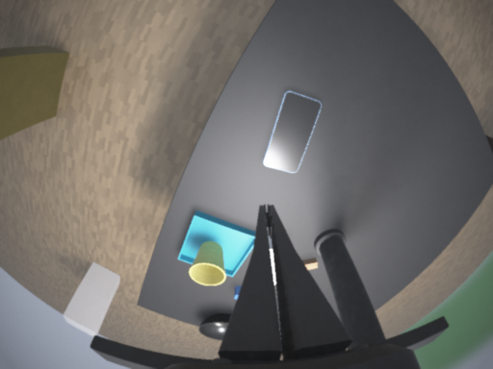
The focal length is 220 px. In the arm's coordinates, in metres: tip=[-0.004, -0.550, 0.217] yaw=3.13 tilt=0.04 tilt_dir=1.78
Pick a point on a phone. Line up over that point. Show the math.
Phone: at (292, 132)
Spot straight below the gripper: (252, 118)
Error right in the image ≈ 0.076 m
Error up in the image ≈ -0.025 m
Image right, in the arm's axes = (cos(yaw), sin(yaw)) = (cos(3.13), sin(3.13)) = (-1.000, 0.012)
Image up, in the arm's axes = (-sin(yaw), cos(yaw)) = (-0.012, -1.000)
Move = error right × image right + error up × image up = 0.076 × (-1.000, 0.012) + (-0.025) × (-0.012, -1.000) = (-0.076, 0.026) m
New position = tip + move = (-0.004, -0.550) + (-0.076, 0.026) = (-0.080, -0.524) m
Length of the move = √((-0.076)² + 0.026²) = 0.080 m
Already lined up (within 0.02 m)? 0.080 ≥ 0.02, so no
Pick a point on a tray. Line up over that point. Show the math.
Tray: at (220, 235)
Spot straight below the gripper: (252, 118)
Error right in the image ≈ -0.085 m
Error up in the image ≈ -0.289 m
Image right, in the arm's axes = (cos(yaw), sin(yaw)) = (cos(3.13), sin(3.13)) = (-1.000, 0.012)
Image up, in the arm's axes = (-sin(yaw), cos(yaw)) = (-0.012, -1.000)
Move = error right × image right + error up × image up = -0.085 × (-1.000, 0.012) + (-0.289) × (-0.012, -1.000) = (0.088, 0.288) m
New position = tip + move = (-0.004, -0.550) + (0.088, 0.288) = (0.084, -0.262) m
Length of the move = √(0.088² + 0.288²) = 0.301 m
Already lined up (within 0.02 m)? 0.301 ≥ 0.02, so no
